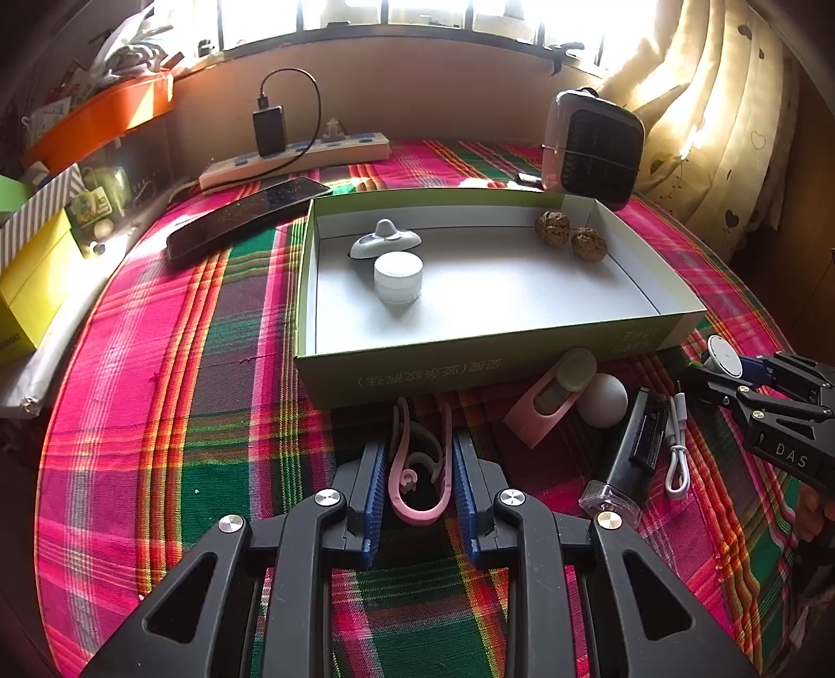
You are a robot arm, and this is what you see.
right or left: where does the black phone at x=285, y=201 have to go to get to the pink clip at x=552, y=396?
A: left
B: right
B
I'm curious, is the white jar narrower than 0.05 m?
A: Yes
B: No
A
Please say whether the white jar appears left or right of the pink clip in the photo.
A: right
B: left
B
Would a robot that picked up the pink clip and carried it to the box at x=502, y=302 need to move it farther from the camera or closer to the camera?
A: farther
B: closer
A
